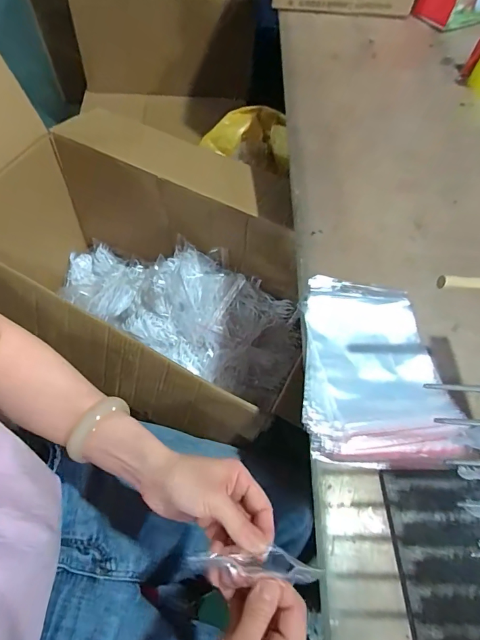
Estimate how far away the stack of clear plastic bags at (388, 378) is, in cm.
42.8
